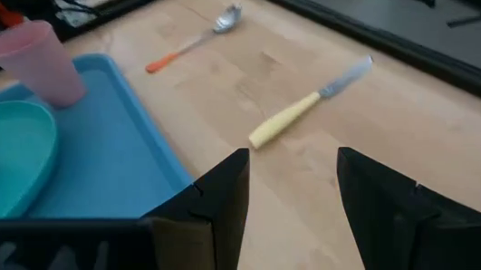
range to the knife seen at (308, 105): 372 mm
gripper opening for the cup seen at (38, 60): 75 mm
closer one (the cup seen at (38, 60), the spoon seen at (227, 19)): the cup
